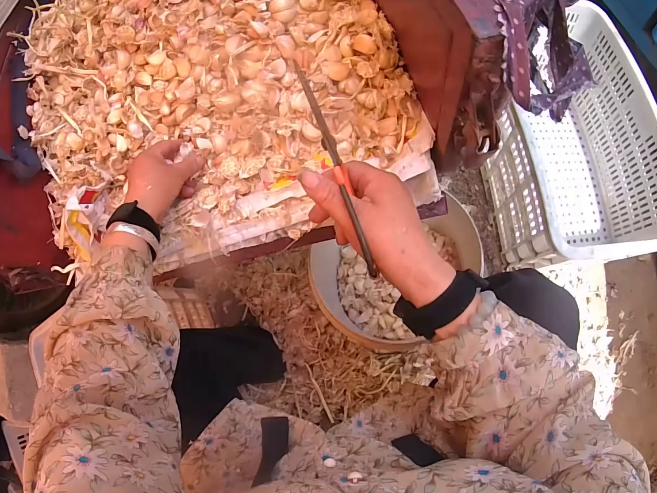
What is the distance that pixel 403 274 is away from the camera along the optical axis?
0.824ft

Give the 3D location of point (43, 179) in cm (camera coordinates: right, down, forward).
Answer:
(-40.8, -11.2, 38.6)

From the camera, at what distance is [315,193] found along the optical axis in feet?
0.864

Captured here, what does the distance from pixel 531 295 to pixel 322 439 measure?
25.8 cm

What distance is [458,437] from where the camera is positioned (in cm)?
27.4

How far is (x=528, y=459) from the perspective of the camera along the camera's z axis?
0.646 ft

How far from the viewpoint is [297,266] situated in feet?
2.405

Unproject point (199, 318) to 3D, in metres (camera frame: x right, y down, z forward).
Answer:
(-0.280, 0.156, 0.723)

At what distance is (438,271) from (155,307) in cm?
23.5

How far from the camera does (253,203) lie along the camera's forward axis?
0.379 m

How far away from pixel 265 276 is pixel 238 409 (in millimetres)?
373

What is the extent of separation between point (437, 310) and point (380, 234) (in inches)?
2.73

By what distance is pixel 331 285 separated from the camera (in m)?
0.699

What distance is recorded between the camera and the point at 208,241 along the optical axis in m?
0.389

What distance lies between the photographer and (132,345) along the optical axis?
249mm

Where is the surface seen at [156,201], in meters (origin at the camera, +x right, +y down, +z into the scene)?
(-0.174, -0.050, 0.330)
